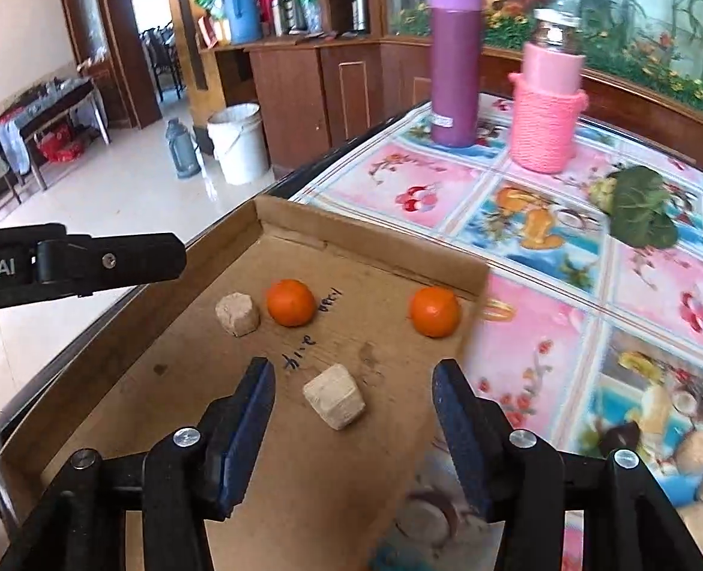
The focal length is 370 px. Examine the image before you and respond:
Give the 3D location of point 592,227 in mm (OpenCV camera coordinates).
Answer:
(234, -54, 300)

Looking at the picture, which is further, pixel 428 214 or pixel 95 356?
pixel 428 214

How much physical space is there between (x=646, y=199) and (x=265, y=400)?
36.9 cm

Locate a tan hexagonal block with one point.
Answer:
[238, 313]

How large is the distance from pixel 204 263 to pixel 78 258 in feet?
0.67

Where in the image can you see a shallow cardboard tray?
[376, 252]

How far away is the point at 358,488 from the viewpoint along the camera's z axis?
17.1cm

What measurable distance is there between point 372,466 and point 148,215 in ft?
6.70

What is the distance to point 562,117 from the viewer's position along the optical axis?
31.2 centimetres

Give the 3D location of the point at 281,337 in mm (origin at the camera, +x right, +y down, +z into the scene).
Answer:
(-46, 34, 240)

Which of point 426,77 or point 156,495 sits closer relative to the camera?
point 156,495

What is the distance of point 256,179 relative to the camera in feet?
6.22

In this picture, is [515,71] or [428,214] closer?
[428,214]

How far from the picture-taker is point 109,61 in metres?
2.49

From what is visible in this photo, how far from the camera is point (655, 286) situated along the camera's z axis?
24.1 centimetres

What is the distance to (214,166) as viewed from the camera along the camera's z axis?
2087 mm

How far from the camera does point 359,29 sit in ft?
4.20

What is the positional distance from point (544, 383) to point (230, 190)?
192.0 cm

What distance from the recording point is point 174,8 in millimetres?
1523

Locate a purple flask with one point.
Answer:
(455, 60)

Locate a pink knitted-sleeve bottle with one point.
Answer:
[547,108]

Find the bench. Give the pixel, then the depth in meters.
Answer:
[658, 288], 0.239 meters
